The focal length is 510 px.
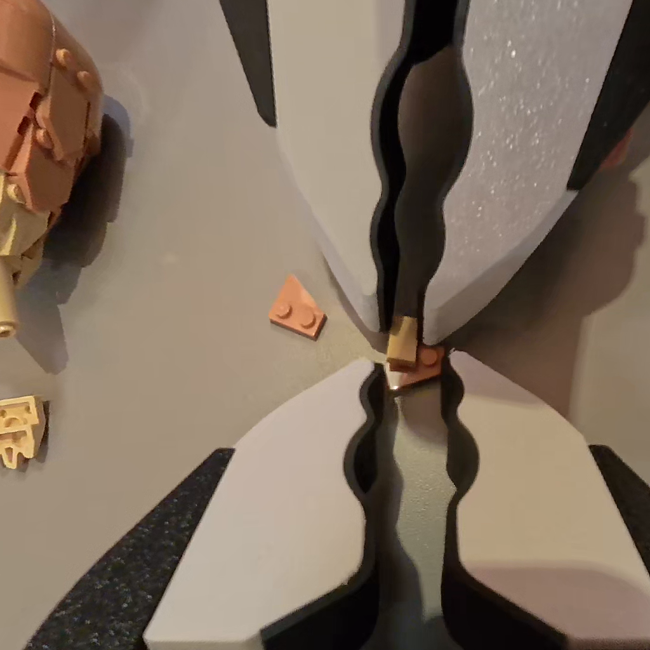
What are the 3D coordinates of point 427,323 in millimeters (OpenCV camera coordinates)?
(28, 0, 130)

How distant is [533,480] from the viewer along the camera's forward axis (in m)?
0.079

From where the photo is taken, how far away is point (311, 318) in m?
0.155

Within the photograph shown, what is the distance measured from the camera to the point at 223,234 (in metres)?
0.178

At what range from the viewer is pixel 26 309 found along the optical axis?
18.4 cm

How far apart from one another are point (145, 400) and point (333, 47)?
10.9 centimetres

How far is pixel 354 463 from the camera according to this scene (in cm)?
9.2

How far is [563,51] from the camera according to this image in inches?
3.55

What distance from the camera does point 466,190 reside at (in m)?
0.108

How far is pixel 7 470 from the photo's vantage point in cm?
16.5

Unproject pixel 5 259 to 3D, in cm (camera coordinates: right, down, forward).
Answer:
(-8.7, -1.6, 16.6)

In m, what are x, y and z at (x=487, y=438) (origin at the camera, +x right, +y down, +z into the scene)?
(0.031, 0.022, 0.091)

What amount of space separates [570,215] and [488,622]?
0.422 feet

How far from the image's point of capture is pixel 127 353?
0.170 metres
